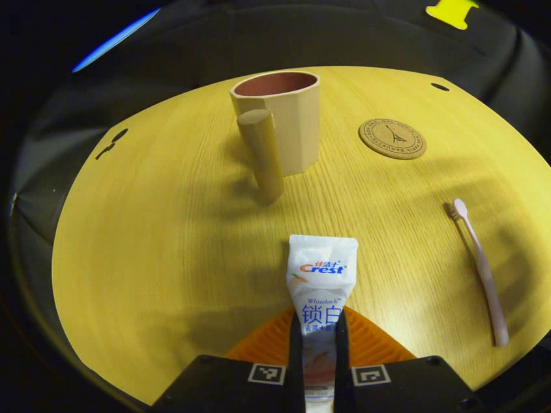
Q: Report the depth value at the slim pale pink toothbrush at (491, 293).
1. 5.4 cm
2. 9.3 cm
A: 2. 9.3 cm
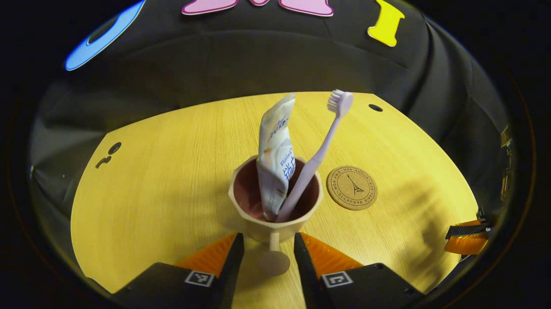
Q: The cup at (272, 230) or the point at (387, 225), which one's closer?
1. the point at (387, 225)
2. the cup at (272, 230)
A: 2. the cup at (272, 230)
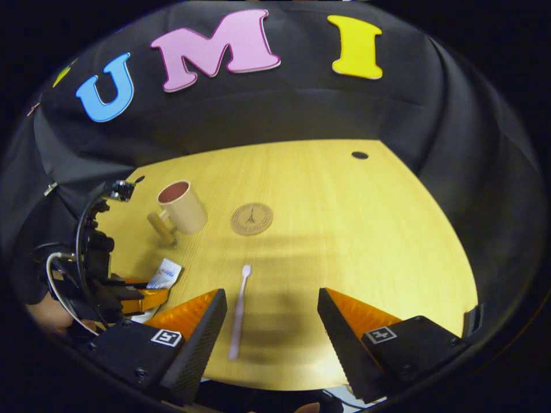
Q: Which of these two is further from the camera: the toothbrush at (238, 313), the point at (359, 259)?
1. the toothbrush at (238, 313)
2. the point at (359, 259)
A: 2. the point at (359, 259)
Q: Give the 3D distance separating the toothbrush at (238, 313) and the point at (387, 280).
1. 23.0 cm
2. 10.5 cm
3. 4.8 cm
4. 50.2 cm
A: 1. 23.0 cm
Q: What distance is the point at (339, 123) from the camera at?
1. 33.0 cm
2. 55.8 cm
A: 2. 55.8 cm
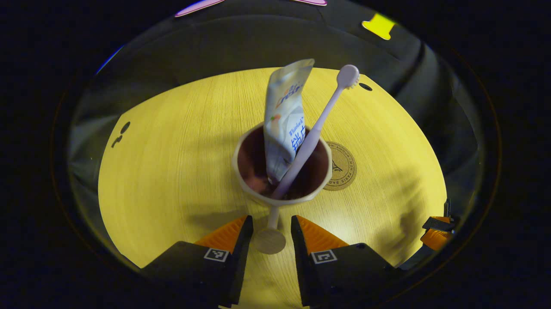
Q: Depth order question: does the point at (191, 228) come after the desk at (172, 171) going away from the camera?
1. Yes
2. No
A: 2. No
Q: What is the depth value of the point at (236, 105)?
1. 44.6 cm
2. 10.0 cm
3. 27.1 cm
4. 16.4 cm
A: 3. 27.1 cm
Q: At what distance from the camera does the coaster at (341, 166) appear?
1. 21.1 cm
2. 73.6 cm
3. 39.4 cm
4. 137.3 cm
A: 1. 21.1 cm
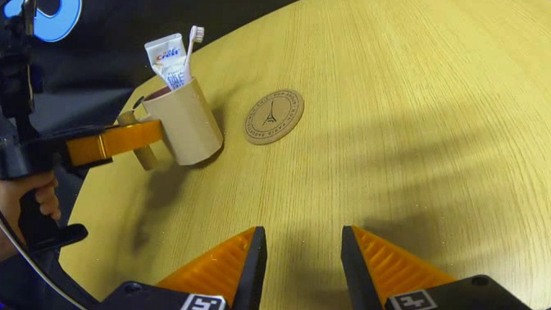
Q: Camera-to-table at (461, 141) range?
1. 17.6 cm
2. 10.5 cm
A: 1. 17.6 cm
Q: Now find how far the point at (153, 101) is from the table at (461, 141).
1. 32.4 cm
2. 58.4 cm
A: 1. 32.4 cm
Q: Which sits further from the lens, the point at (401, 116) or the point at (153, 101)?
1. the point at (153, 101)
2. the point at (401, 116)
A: 1. the point at (153, 101)
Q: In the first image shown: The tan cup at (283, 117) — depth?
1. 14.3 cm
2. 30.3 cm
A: 1. 14.3 cm
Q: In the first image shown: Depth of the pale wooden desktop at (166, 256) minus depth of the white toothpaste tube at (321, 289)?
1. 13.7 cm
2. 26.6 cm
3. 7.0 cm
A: 3. 7.0 cm
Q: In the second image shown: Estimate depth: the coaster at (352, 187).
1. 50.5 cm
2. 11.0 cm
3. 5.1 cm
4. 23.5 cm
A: 4. 23.5 cm
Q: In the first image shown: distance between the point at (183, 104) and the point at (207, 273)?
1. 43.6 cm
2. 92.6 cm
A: 1. 43.6 cm
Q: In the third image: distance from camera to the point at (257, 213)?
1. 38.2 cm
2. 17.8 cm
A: 1. 38.2 cm
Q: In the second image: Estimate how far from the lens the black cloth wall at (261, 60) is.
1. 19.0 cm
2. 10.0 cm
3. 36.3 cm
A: 3. 36.3 cm
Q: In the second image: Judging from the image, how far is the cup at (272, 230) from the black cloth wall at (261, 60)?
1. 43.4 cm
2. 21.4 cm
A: 1. 43.4 cm
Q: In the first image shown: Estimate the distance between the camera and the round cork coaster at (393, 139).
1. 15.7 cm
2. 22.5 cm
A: 2. 22.5 cm
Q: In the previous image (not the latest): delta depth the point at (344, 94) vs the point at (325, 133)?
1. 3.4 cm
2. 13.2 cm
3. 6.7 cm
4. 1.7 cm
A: 3. 6.7 cm
